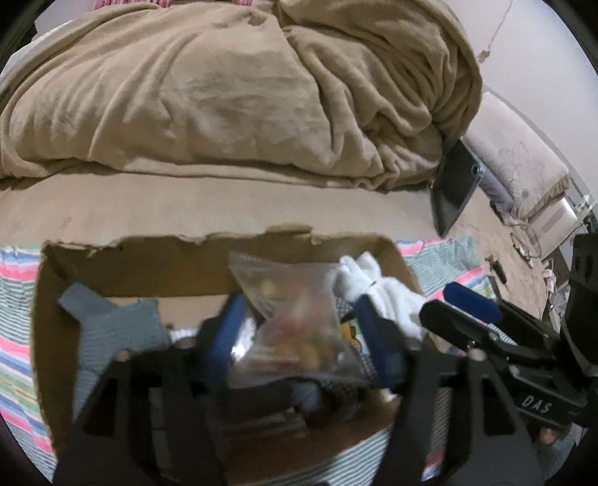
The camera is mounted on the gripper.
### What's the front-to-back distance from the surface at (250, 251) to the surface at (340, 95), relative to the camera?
Just about 12.6 centimeters.

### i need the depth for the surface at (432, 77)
It's 25.3 centimeters away.

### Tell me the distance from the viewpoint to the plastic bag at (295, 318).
About 11.5 centimeters.

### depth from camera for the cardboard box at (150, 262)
It's roughly 11.3 centimeters from the lens.

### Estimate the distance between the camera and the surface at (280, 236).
13.2 centimeters.

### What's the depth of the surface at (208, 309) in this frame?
Looks like 15.5 centimeters.

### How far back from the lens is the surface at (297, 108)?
About 25.1 centimeters from the camera.

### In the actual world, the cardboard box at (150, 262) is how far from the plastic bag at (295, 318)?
Straight line: 8.9 centimeters.

